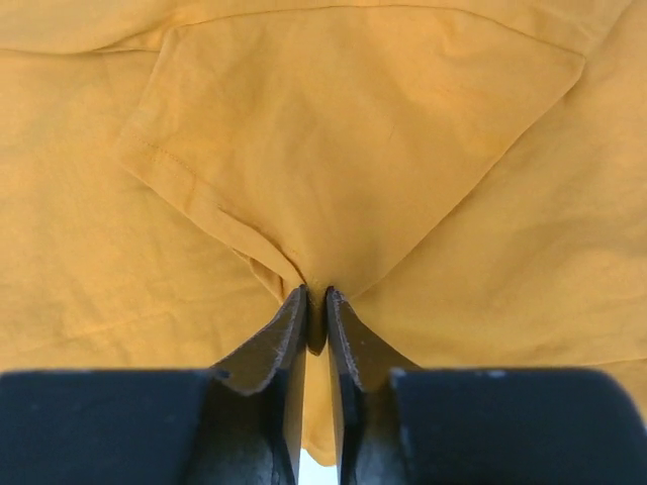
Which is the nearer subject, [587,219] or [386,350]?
[386,350]

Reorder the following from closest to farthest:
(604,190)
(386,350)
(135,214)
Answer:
(386,350) → (604,190) → (135,214)

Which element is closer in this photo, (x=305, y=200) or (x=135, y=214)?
(x=305, y=200)

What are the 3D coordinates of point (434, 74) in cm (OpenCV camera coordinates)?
(5.4, -8.1, 18.9)

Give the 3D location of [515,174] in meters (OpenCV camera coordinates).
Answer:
(0.095, -0.034, 0.193)

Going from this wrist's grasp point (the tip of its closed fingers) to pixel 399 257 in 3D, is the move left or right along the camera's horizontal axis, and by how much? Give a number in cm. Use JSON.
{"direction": "right", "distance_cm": 4.0}

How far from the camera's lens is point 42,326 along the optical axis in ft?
0.730

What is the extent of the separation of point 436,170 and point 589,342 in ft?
0.360

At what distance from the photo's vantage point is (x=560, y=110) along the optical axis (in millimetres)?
191

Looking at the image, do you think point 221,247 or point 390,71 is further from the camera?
point 221,247

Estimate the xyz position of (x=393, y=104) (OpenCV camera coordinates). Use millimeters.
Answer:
(35, -67, 191)

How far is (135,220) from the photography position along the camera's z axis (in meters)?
0.216

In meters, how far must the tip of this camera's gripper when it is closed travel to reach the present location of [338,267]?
0.043

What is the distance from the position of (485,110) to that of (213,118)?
133mm

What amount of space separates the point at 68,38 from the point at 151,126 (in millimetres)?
75

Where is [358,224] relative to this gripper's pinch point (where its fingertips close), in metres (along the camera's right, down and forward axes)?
(0.020, -0.030, 0.043)

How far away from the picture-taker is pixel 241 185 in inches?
7.91

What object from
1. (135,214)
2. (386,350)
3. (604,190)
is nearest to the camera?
(386,350)

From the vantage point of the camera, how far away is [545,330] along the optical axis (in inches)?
7.44

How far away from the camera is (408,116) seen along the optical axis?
191 millimetres

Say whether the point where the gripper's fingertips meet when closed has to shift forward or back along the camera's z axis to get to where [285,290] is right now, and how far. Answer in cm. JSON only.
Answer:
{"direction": "forward", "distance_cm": 5.1}

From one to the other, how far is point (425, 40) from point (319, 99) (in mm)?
58

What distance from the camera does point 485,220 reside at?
0.194 m

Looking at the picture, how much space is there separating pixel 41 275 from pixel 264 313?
0.426 feet

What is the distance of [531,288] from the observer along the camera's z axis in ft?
0.626

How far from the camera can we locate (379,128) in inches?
7.52
